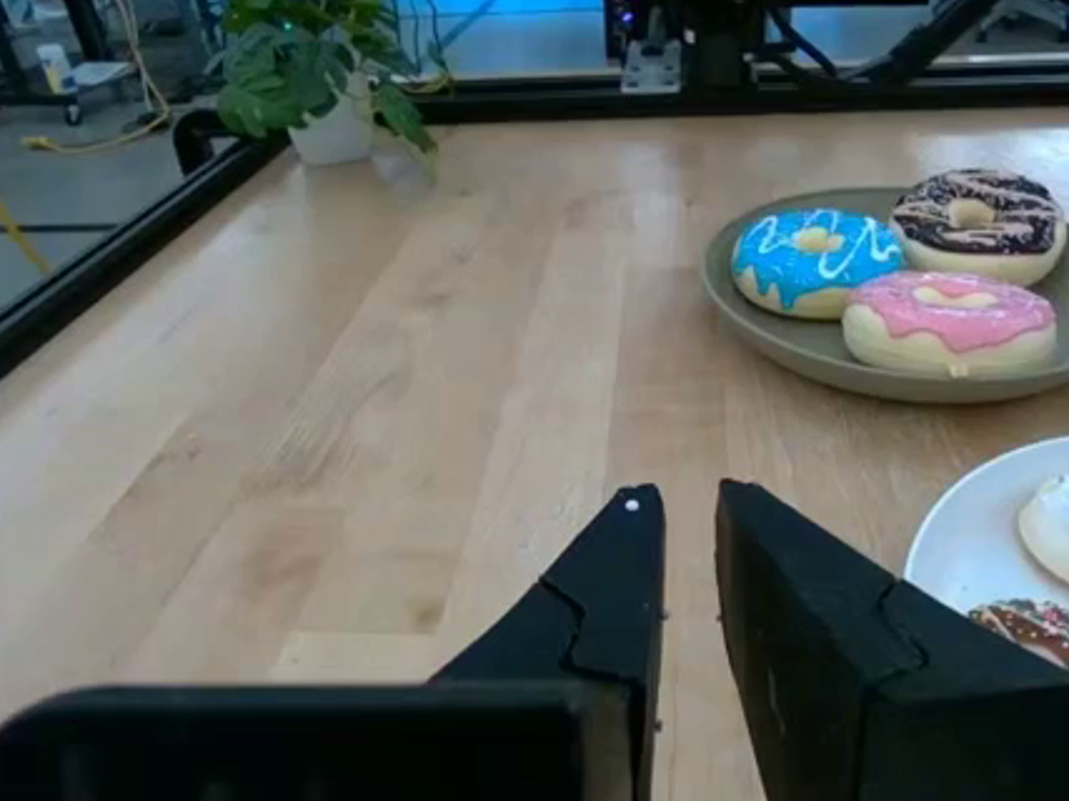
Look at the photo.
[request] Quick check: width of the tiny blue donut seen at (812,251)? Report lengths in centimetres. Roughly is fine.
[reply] 8 centimetres
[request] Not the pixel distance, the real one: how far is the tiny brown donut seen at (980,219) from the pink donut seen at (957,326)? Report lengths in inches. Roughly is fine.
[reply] 4 inches
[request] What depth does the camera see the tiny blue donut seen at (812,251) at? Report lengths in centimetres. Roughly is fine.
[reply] 39 centimetres
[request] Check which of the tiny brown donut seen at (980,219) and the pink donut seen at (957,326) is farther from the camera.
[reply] the tiny brown donut
